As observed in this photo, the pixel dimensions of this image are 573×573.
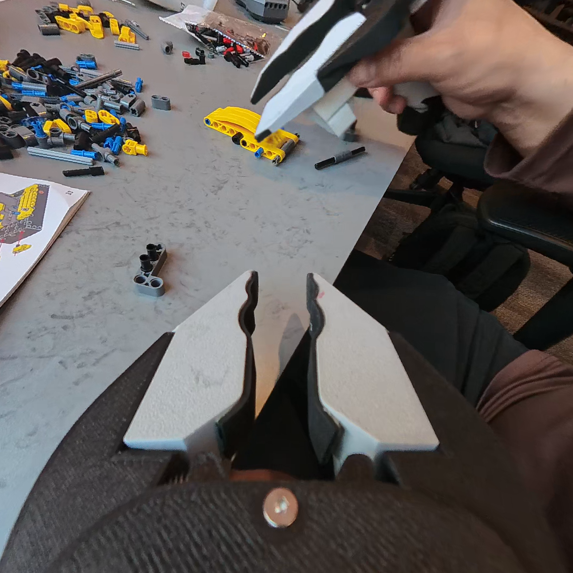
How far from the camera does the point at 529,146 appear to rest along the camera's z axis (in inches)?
9.64

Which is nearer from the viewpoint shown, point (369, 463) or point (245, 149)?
point (369, 463)

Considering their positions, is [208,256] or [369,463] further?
[208,256]

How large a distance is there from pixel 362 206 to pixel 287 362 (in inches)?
6.11

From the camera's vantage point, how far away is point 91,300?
0.150 m

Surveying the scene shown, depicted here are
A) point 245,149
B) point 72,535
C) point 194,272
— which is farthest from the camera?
point 245,149

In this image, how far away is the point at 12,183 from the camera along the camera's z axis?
182mm

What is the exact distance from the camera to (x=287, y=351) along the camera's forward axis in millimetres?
156

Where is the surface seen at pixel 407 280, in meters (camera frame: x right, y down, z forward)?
(0.134, -0.005, 0.328)

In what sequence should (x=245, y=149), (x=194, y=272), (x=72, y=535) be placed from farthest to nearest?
(x=245, y=149), (x=194, y=272), (x=72, y=535)

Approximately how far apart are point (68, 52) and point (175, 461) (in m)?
0.398

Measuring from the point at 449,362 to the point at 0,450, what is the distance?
308 mm

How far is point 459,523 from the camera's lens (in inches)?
1.84

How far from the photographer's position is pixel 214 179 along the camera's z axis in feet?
0.749

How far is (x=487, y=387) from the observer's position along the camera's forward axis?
26.2 centimetres

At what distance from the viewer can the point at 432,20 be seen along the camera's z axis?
0.206 meters

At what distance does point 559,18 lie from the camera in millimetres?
2431

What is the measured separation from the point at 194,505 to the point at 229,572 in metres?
0.011

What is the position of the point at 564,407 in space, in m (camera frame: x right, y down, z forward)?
(0.189, 0.083, 0.197)

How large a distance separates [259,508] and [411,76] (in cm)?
26.6

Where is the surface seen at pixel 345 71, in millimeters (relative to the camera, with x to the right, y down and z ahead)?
(40, -144, 207)

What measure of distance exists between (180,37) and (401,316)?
41.8 cm
